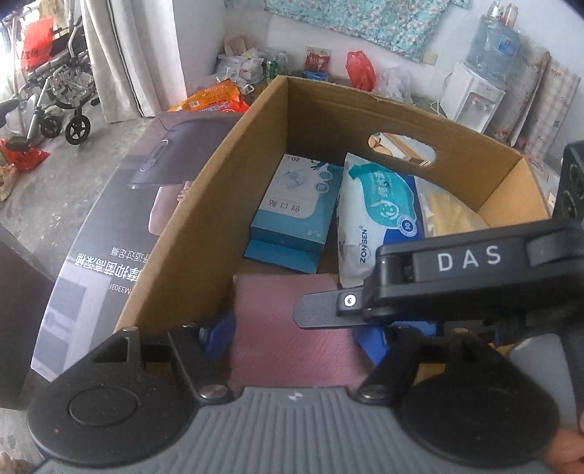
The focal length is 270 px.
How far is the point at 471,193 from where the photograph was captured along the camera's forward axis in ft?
0.91

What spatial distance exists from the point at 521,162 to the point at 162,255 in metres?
0.35

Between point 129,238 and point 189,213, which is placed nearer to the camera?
point 189,213

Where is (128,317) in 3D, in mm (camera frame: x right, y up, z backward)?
(-81, -34, -110)

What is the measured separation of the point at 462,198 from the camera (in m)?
0.29

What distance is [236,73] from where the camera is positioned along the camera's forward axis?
1183 mm

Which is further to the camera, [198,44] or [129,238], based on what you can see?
[198,44]

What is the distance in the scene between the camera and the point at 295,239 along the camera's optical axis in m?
0.24

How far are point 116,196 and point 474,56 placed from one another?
1.74 metres

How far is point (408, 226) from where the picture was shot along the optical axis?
235 millimetres

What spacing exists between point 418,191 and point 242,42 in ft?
4.89

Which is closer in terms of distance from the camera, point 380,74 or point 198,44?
point 198,44

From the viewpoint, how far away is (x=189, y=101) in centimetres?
105.1

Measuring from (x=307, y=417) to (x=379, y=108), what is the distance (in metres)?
0.28

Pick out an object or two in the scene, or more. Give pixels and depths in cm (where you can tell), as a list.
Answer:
- open cardboard box (219, 175): 16.5 cm
- wheelchair (54, 98)
- teal plaster box (295, 204): 25.8 cm
- dark printed carton (109, 233): 31.1 cm
- pink mesh sponge (288, 328)

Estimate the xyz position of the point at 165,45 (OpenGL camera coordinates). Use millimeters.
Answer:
(-555, 868, -806)

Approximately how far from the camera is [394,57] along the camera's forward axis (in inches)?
49.16

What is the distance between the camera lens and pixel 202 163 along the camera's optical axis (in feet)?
1.27
